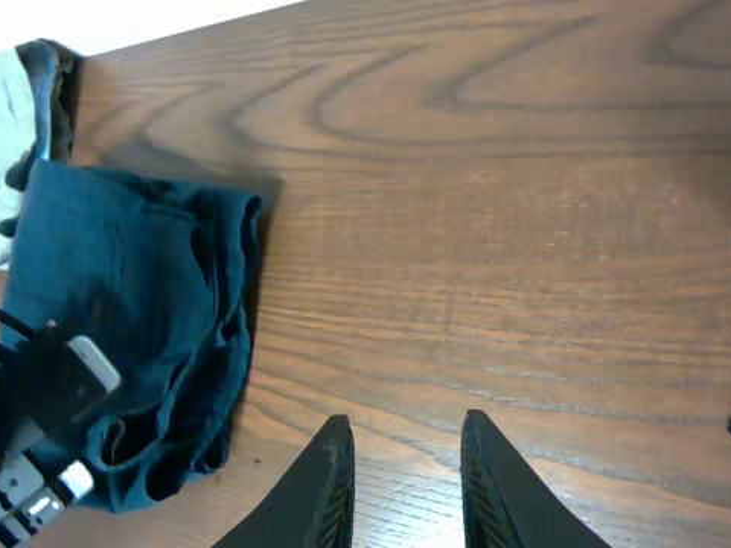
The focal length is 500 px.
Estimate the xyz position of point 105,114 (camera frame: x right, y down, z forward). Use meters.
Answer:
(-0.264, -0.163, 0.522)

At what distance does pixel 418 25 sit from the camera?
0.355 m

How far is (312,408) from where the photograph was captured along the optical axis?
13.45 inches

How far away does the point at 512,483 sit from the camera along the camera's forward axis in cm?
6.4

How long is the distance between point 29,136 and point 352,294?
40.9 centimetres

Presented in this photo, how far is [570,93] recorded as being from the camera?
0.960 feet

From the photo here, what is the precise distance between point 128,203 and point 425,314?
23.0cm

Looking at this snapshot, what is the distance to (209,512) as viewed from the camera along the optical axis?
36.8 centimetres

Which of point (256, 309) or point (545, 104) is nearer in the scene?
point (545, 104)

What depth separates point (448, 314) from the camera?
306 mm

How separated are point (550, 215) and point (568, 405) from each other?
0.359 ft

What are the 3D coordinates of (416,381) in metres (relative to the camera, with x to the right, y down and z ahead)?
(0.033, 0.067, 0.309)

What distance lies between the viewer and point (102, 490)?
352mm

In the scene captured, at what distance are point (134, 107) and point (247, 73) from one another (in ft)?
0.471

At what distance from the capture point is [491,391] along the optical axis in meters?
0.285

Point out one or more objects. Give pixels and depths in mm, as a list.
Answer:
- shorts (134, 305): 362 mm

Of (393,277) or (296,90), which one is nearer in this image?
(393,277)

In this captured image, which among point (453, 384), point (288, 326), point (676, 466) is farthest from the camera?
point (288, 326)
